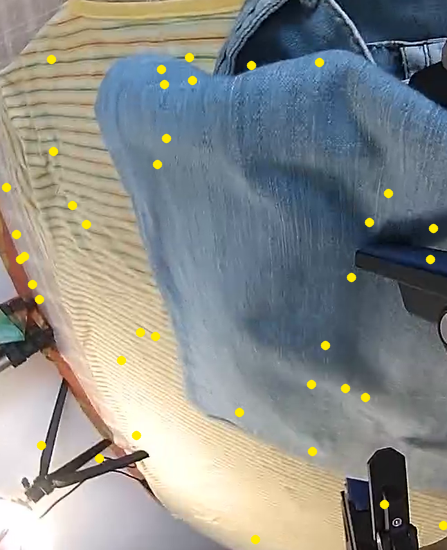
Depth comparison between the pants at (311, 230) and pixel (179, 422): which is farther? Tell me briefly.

I think pixel (179, 422).

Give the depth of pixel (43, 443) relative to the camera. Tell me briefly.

I'd estimate 24.4 inches.

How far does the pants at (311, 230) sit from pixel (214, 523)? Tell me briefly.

About 27.6 inches apart.

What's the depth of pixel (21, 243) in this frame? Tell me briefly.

That's 17.4 inches.

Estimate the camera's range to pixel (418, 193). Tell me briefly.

Looks like 3.7 inches.

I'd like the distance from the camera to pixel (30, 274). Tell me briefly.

18.5 inches, roughly.

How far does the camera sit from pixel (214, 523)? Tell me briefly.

Close to 25.9 inches.

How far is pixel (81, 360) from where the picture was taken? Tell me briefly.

Approximately 20.1 inches.

